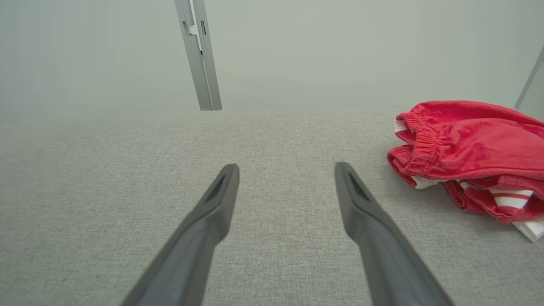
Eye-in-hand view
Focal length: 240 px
I want to know how far the spot at pixel 480,257 is from the camera. Measure in centimetres. Roughly is fine. Just the number.
=> 19
which of the spot at pixel 81,40 and the garment at pixel 482,146 does the camera see from farther away
=> spot at pixel 81,40
What's the 3D distance the spot at pixel 250,137 to the garment at pixel 482,146 in centimetres? Roughly is fine. Just the number.
=> 27
Give me the range from the camera to the spot at pixel 250,137. Measure in centimetres. Roughly is fine. Just the number.
=> 36
The spot at pixel 542,266 is how far from the camera in centimetres? Roughly is fine. Just the number.
=> 18
Taking 50 cm as the threshold, is the spot at pixel 464,114 beyond it from the camera?
=> No.
Nearer to camera: the spot at pixel 9,155, or the spot at pixel 416,205?
=> spot at pixel 416,205
